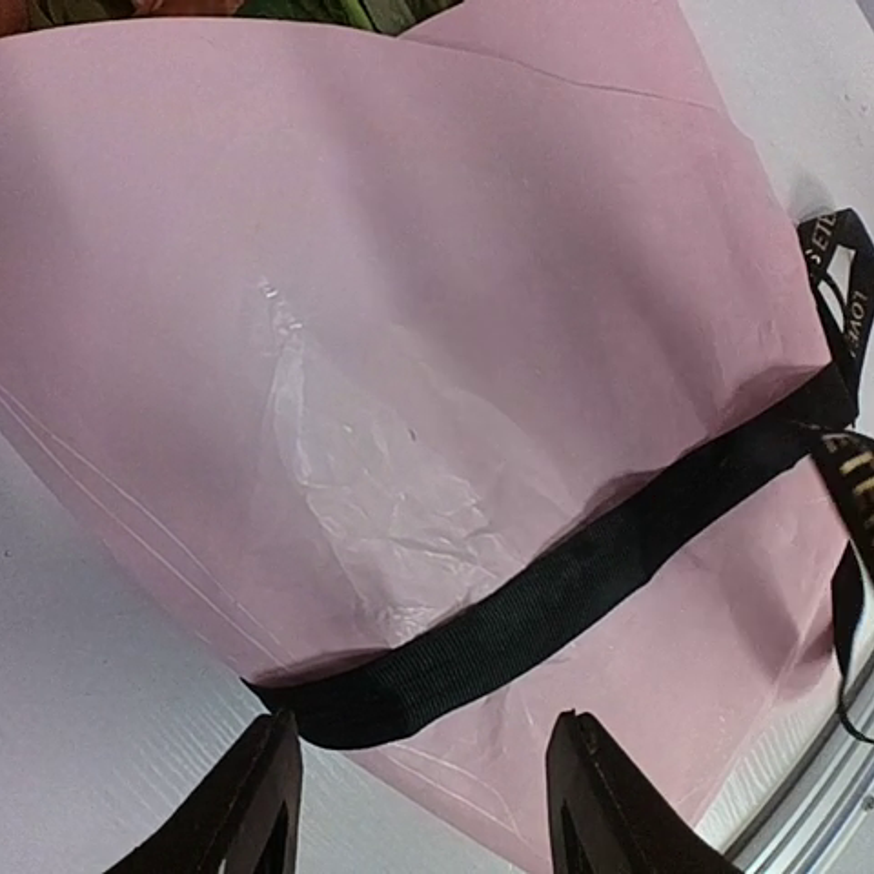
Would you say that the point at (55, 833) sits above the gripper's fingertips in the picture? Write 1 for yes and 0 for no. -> 0
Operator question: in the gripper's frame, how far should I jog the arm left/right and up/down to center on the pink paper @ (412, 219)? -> left: 5 millimetres, up: 71 millimetres
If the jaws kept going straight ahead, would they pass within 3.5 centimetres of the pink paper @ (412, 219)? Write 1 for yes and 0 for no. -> 0
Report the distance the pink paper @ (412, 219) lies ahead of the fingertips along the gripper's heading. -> 76 millimetres
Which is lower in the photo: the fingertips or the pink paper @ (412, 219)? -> the fingertips
